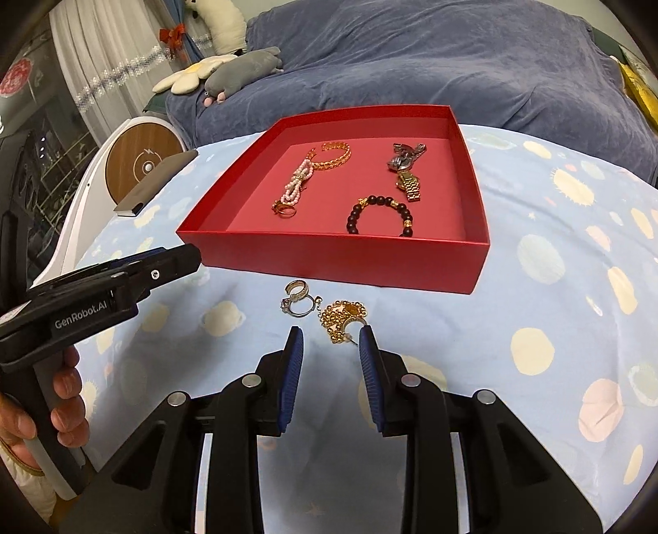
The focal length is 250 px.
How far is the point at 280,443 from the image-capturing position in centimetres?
12.0

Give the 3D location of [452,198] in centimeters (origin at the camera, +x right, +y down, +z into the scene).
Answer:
(11.3, -6.4, 20.8)

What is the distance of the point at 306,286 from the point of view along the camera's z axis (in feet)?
0.614

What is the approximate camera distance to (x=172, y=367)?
16.7 cm

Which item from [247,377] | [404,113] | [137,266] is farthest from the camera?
[404,113]

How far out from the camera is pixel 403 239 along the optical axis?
132 millimetres

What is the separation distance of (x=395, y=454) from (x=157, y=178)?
0.606 metres

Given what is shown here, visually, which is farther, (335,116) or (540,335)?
(335,116)

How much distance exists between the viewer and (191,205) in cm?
32.7

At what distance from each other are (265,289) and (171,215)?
0.828 feet

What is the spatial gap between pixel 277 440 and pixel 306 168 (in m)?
0.269

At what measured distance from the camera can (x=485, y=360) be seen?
0.122m

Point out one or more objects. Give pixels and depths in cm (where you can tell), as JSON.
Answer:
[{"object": "gold earrings", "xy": [344, 318], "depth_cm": 16.5}, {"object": "silver rings", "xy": [297, 298]}]

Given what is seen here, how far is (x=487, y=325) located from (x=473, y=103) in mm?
733

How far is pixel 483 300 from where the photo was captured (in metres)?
0.146

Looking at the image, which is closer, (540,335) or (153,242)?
(540,335)

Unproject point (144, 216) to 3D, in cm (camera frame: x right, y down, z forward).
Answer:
(-33.6, -9.3, 36.7)

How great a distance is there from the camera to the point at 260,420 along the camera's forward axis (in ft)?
0.210
